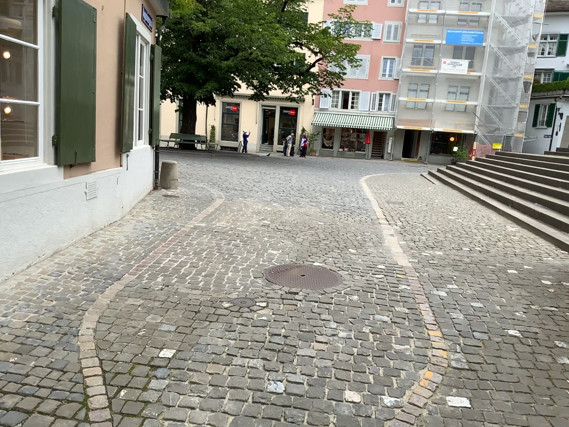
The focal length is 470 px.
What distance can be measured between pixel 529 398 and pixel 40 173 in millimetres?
3774

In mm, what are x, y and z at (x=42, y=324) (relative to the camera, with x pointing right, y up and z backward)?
(-1474, -688, -2936)

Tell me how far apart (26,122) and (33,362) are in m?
2.24

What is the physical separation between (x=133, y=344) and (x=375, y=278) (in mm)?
2402

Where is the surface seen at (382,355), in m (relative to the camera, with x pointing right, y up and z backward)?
(0.63, -0.87, -2.92)

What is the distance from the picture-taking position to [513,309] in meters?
3.88

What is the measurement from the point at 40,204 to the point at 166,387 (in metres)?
2.21

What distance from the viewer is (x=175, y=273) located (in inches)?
161

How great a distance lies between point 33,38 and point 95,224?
1832 millimetres

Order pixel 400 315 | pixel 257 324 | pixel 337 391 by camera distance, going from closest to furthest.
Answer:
pixel 337 391 → pixel 257 324 → pixel 400 315

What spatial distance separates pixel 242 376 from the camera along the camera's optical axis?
8.43ft

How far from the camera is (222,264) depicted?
4461 millimetres

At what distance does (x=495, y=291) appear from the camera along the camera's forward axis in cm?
429

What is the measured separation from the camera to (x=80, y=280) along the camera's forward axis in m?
3.69

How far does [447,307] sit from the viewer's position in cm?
384

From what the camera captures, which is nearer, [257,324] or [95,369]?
[95,369]

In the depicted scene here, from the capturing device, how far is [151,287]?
12.3 feet

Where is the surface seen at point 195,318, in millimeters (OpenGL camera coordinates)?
(-579, -715, -3248)

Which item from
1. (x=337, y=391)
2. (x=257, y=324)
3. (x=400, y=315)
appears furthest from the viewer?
(x=400, y=315)

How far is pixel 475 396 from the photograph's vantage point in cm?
255

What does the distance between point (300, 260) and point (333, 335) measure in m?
1.69

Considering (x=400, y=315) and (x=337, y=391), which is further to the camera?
(x=400, y=315)
